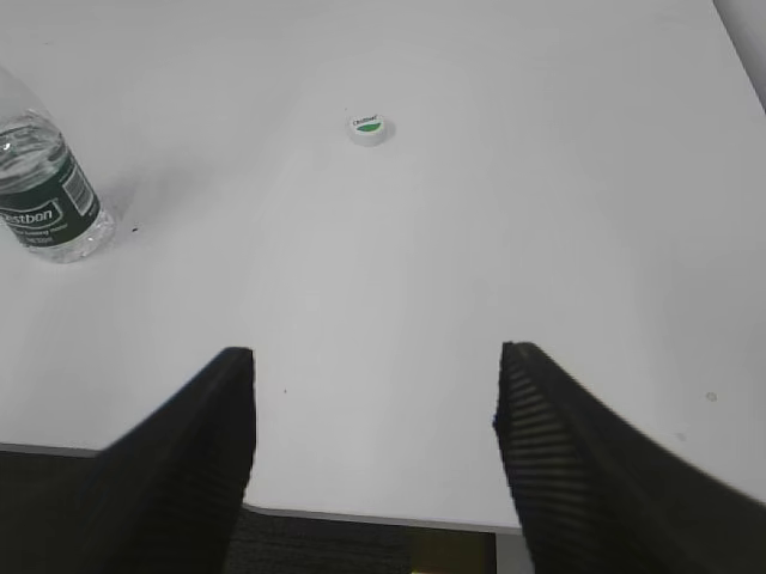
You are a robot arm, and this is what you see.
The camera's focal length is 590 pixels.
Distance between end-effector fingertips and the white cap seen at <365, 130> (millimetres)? Approximately 380 millimetres.
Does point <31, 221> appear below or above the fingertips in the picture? Above.
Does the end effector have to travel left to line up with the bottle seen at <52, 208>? Yes.
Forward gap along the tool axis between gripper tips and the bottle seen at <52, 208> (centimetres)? Approximately 26.0 centimetres.
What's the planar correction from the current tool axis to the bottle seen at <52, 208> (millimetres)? 202 millimetres to the left; 49 millimetres down.
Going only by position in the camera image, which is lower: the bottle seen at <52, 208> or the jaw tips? The jaw tips.
